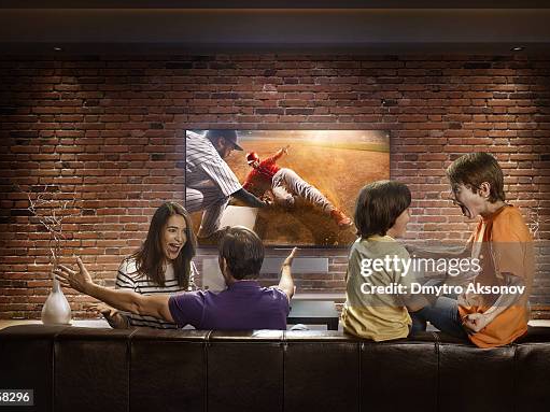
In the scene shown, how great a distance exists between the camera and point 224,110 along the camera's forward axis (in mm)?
5592

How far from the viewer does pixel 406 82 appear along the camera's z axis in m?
5.53

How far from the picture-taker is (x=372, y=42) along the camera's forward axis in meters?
4.98

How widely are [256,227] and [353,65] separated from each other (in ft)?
5.17

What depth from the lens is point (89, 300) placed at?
18.4ft

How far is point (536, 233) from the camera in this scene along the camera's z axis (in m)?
5.54

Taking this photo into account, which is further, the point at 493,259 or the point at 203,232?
the point at 203,232

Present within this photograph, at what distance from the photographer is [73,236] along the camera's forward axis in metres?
5.62

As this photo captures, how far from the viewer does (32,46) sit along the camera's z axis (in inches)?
203

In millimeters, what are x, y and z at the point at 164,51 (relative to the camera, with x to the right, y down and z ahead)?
(-878, -1228, 5312)

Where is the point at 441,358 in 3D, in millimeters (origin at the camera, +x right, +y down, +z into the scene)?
(422, 387, 1682)

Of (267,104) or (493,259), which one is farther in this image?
(267,104)

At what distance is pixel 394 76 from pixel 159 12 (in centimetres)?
197

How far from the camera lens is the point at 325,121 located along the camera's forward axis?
18.2 feet

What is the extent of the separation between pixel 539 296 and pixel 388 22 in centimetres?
259

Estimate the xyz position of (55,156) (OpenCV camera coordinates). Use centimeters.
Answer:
(-184, -41, 563)

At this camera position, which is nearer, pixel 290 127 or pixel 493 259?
pixel 493 259

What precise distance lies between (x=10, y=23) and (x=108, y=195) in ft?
4.99

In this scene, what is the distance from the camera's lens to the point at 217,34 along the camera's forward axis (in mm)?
5006

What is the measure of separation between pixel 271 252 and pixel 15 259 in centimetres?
214

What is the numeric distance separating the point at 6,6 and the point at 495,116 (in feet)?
12.9
